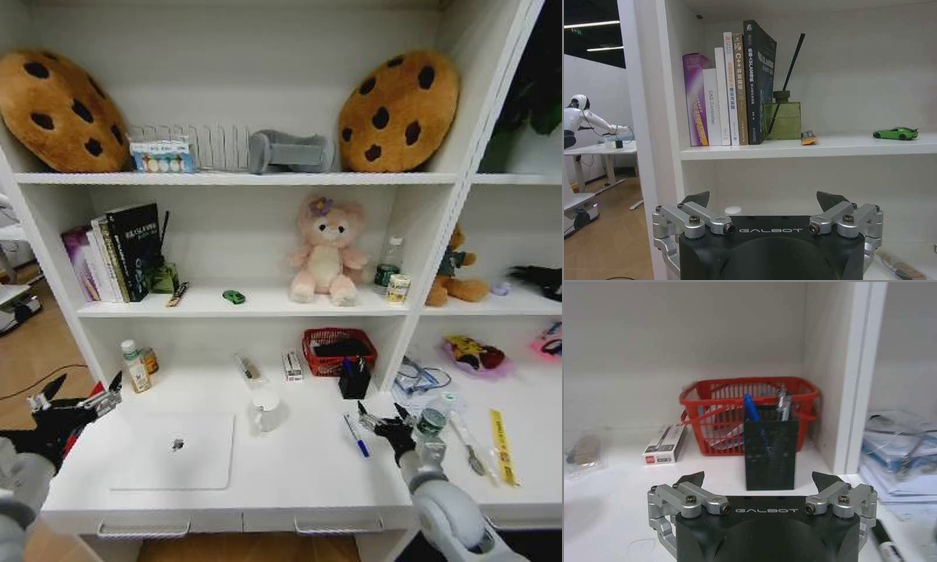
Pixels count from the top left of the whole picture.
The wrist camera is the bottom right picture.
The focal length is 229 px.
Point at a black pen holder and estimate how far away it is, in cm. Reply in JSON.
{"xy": [770, 454], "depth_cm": 31.2}
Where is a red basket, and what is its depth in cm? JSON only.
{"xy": [709, 401], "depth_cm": 36.9}
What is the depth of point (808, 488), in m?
0.335
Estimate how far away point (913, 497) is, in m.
0.295
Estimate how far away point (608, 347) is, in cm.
51.1
